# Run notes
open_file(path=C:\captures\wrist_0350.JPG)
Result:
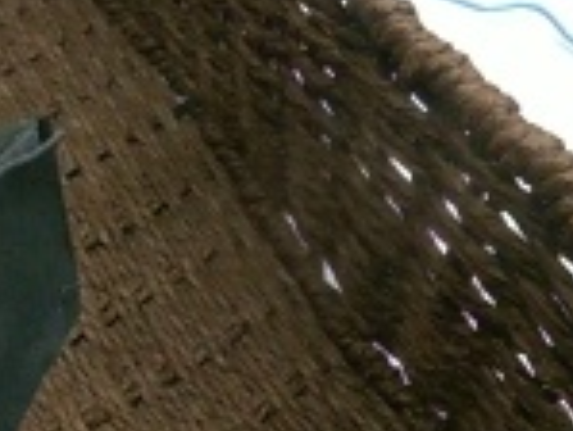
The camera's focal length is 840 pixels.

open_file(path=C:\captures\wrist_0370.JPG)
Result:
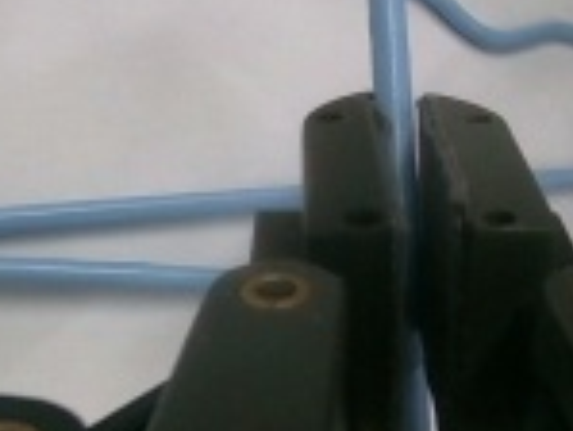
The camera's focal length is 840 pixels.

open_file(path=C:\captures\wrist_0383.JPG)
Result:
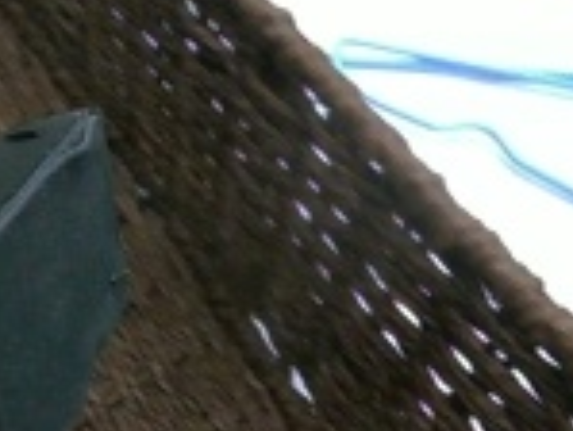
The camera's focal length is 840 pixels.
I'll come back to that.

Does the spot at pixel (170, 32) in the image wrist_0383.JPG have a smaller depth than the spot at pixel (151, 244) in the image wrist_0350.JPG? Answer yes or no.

Yes.

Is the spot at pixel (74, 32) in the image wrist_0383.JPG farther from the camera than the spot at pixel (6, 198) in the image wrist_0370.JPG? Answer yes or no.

Yes.

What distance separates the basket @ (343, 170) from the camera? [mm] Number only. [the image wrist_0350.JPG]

196

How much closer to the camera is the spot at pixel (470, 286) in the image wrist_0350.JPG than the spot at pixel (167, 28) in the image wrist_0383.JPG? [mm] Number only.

52

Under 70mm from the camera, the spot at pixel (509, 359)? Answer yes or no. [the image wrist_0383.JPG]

No.

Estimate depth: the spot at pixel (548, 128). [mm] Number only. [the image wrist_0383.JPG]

347

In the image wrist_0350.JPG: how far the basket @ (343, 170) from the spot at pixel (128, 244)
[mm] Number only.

88

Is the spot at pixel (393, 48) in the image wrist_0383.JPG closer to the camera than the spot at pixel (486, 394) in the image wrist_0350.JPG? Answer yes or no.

No.

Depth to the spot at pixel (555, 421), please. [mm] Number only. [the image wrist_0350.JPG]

160

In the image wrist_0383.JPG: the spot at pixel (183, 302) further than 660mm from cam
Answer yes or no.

No.

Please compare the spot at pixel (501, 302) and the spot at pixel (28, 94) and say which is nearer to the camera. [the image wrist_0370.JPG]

spot at pixel (501, 302)

